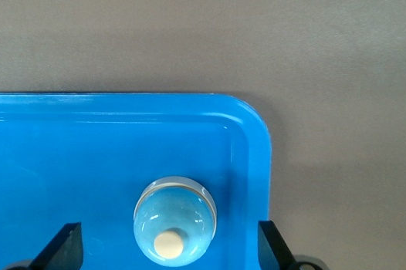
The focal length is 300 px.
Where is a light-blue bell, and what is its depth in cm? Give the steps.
Pixel: (174, 221)
Edge pixels: (175, 176), (175, 266)
Span in pixels = 266 - 176 = 90 px
True span: about 6.3 cm
Depth = focal length * true span / span in pixels = 300 * 6.3 / 90 = 21.0 cm
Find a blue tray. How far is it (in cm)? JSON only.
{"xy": [56, 163], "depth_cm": 24.1}
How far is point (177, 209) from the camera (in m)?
0.205
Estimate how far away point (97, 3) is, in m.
0.219
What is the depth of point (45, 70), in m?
0.231
